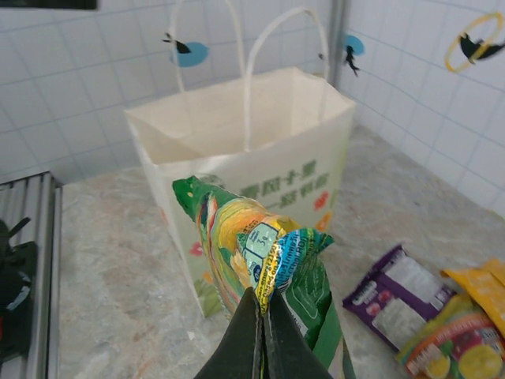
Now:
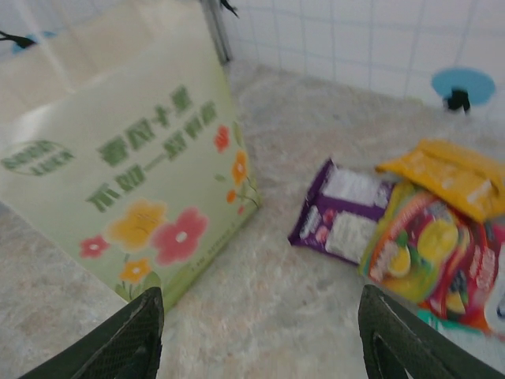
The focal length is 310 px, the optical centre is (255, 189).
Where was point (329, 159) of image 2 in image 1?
[399, 245]
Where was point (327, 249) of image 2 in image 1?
[373, 324]
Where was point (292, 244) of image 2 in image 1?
[343, 306]
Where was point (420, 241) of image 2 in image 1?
[463, 357]
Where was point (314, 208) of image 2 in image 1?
[373, 283]
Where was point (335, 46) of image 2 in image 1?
[439, 138]
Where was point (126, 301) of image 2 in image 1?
[201, 298]
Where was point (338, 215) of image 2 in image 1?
[393, 299]
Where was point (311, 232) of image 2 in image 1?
[364, 303]
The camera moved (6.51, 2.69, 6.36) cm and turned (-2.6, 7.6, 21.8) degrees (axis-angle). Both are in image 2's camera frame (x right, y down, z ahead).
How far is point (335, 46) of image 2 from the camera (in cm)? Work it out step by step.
Same point in image 1: (439, 138)
Lens distortion: small
With the camera's turn undone = (439, 138) rotated by (2.6, -7.6, -21.8) degrees = (358, 73)
Disparity in y = 73 - 46 = 27 px
Pixels from centre = 73 - 189 = -116 px
Depth = (focal length * move down - pixels from centre * move ahead) / disparity = (310 * 2.69 - (-116) * 6.36) / 27 = (833.9 - (-737.76)) / 27 = 1571.66 / 27 = 58.2 cm
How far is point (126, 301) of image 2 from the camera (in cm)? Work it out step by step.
Same point in image 1: (201, 298)
Lens distortion: small
With the camera's turn undone = (201, 298) rotated by (2.6, -7.6, -21.8) degrees = (202, 305)
Disparity in x = 202 - 126 = 76 px
Pixels from centre = 202 - 255 = -53 px
Depth = (focal length * move right - pixels from centre * move ahead) / disparity = (310 * 6.51 - (-53) * 6.36) / 76 = (2018.1 - (-337.08)) / 76 = 2355.18 / 76 = 31.0 cm
